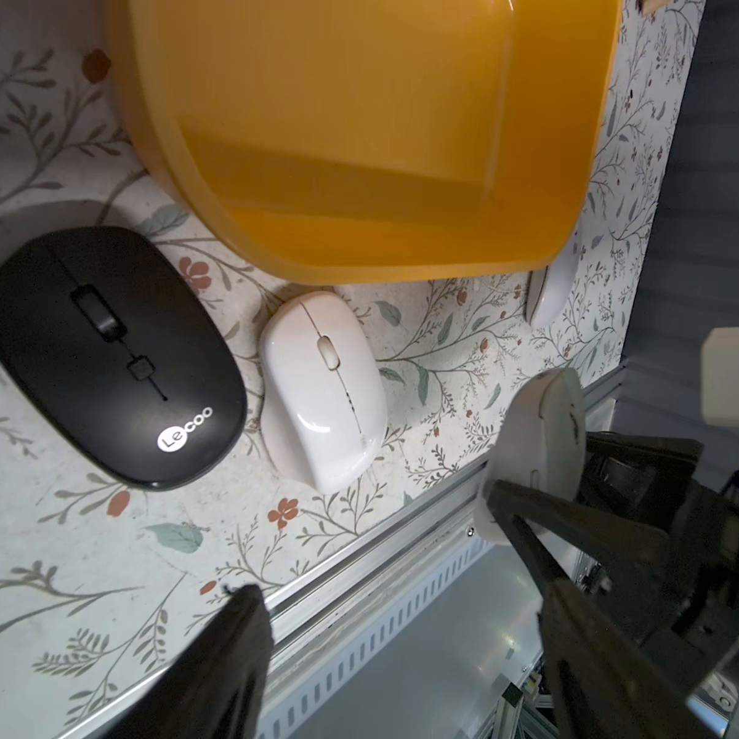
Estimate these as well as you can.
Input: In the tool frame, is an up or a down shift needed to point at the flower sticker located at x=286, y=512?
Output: To aim directly at the flower sticker located at x=286, y=512, the end effector must shift, in its own frame, down.
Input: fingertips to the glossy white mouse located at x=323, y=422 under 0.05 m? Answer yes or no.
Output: no
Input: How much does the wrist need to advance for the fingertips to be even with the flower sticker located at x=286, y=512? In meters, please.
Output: 0.113 m in the pointing direction.
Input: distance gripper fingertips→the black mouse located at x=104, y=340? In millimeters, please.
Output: 115 mm.
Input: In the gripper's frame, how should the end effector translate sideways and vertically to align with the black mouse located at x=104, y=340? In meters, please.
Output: To line the gripper up with the black mouse located at x=104, y=340 in its own frame, it should move 0.092 m left and 0.037 m up.
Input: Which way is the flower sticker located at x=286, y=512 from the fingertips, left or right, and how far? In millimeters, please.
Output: I'd say 65 mm left.
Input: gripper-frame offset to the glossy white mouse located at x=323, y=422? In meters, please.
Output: It's 0.036 m left, 0.021 m down and 0.101 m forward in the gripper's frame.
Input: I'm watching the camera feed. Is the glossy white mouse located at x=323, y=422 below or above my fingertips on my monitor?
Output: In the photo, the glossy white mouse located at x=323, y=422 is above the fingertips.
